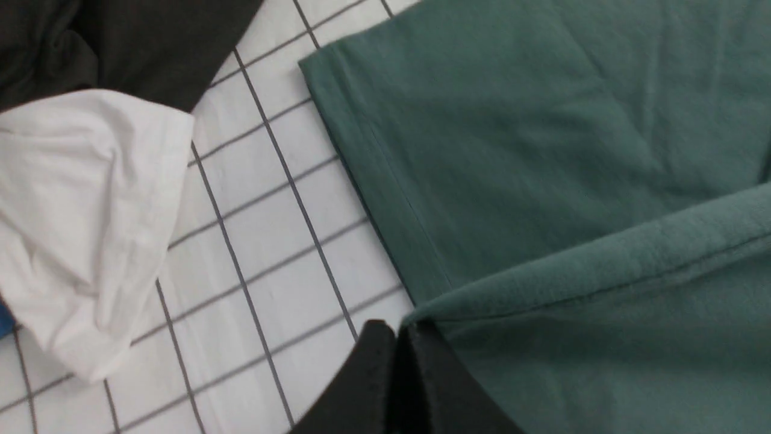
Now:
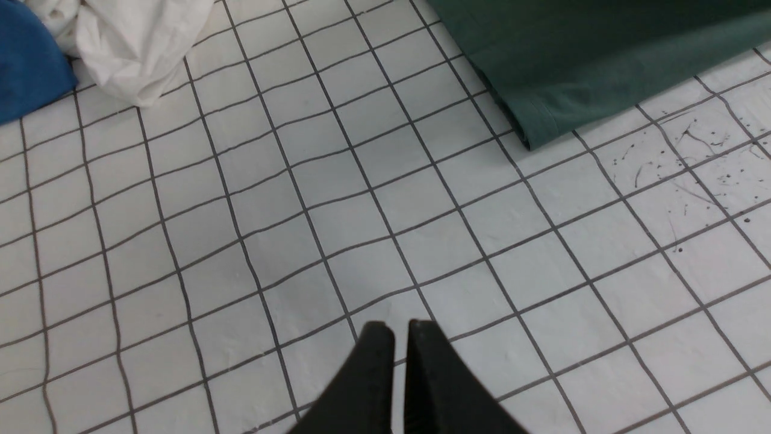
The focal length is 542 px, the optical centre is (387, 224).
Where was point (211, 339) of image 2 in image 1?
out of view
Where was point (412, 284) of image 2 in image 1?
out of view
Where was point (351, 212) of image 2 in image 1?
out of view
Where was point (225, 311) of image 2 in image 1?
out of view
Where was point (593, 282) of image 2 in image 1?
out of view
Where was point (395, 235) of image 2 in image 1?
out of view
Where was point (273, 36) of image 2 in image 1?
[282, 241]
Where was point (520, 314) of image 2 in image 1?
out of view
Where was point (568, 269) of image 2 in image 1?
out of view
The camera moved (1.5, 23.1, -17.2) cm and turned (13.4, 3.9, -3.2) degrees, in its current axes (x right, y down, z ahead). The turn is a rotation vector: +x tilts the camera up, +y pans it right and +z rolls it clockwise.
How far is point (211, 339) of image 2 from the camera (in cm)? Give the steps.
In image 1: out of view, so can't triangulate
Depth by eye ≈ 34.3 cm
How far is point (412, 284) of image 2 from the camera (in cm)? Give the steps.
In image 1: out of view, so can't triangulate
Depth by eye ≈ 34.1 cm
